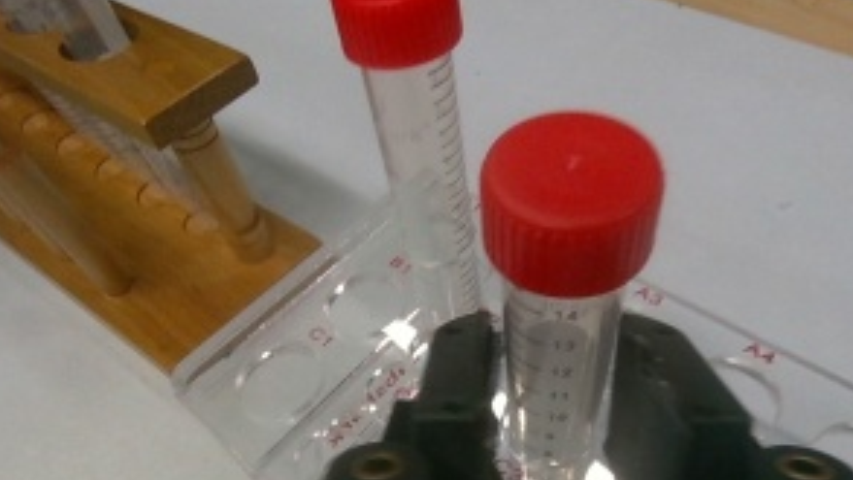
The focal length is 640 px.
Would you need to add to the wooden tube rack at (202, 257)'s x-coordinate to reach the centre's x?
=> yes
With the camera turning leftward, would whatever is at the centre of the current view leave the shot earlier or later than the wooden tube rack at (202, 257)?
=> earlier
